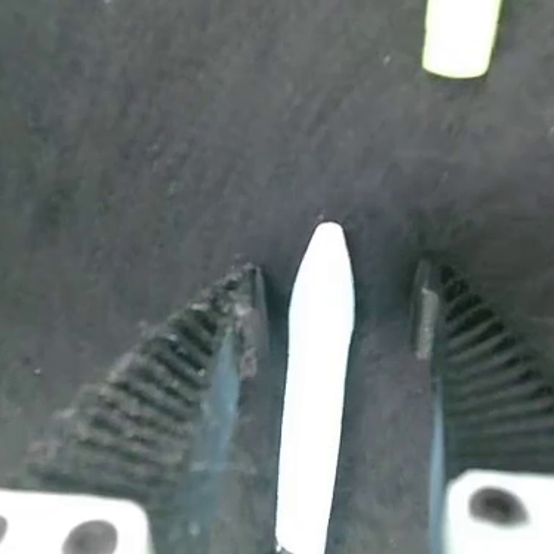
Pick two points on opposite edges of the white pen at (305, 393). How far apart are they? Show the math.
Physical size ≈ 1.1 cm
Opposite edges: (284, 392), (343, 396)
Size in pixels = sqrt((343 - 284)^2 + (396 - 392)^2) = 59 px
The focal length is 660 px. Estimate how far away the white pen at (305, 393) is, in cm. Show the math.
Distance from the camera = focal length * physical size / size in pixels = 660 * 1.1 / 59 = 12.3 cm
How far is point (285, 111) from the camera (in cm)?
10.7
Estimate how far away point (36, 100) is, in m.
0.109
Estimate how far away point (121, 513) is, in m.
0.075
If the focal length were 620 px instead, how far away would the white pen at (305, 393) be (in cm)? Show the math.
Distance from the camera = focal length * physical size / size in pixels = 620 * 1.1 / 59 = 11.6 cm
